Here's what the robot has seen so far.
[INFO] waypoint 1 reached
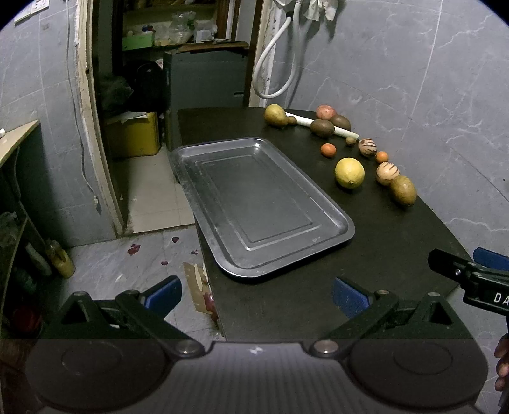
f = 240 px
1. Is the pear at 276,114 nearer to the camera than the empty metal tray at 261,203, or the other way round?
The empty metal tray.
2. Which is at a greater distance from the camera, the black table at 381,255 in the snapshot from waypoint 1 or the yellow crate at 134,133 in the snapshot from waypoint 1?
The yellow crate.
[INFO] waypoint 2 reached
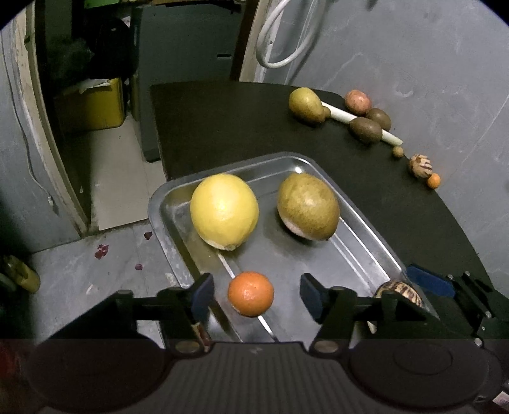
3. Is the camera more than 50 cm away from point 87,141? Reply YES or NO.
YES.
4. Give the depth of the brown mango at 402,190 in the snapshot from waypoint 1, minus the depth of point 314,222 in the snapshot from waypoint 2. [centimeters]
18.7 cm.
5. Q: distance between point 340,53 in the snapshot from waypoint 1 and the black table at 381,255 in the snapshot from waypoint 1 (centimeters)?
65.3 cm.
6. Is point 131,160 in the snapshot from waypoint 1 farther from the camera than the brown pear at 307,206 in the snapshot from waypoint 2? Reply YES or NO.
YES.
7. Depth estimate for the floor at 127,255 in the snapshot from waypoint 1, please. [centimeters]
110.9 cm.
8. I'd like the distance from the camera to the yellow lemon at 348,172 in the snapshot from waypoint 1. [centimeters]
39.1 cm.
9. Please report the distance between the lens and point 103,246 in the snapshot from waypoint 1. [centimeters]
111.6 cm.
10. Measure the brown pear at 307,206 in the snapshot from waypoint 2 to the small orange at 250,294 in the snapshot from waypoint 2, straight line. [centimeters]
8.9 cm.
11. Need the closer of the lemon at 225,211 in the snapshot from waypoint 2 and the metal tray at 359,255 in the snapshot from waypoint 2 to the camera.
The lemon.
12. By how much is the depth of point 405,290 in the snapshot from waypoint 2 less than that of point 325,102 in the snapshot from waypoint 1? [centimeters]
55.6 cm.
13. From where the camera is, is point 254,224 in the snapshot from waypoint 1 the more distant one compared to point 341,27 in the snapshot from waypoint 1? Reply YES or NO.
NO.
